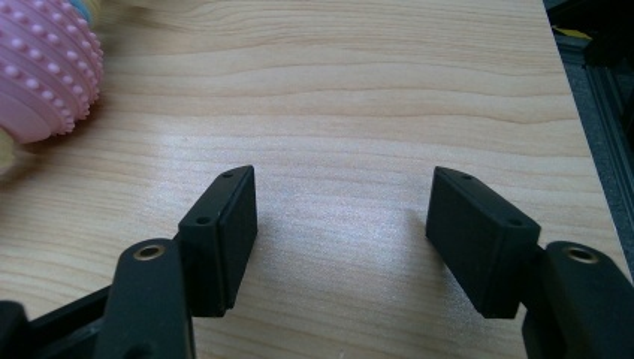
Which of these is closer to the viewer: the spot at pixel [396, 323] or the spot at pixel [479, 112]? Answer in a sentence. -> Of the spot at pixel [479, 112] and the spot at pixel [396, 323], the one nearer the lens is the spot at pixel [396, 323].
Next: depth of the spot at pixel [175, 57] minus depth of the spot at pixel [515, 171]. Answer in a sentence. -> The distance from the camera to the spot at pixel [175, 57] exceeds that to the spot at pixel [515, 171] by 3.1 cm.
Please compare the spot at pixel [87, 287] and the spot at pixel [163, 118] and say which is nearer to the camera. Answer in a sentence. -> Looking at the spot at pixel [87, 287] and the spot at pixel [163, 118], the camera sits closer to the spot at pixel [87, 287].
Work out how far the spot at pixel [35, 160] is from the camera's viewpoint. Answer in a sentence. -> From where the picture was taken, the spot at pixel [35, 160] is about 11.9 cm away.
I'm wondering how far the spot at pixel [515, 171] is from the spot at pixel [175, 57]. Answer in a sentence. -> The distance separating the spot at pixel [175, 57] and the spot at pixel [515, 171] is roughly 14.7 cm.
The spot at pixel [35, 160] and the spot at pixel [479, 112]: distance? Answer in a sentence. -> In the real scene, the spot at pixel [35, 160] and the spot at pixel [479, 112] are separated by 17.0 cm, point to point.
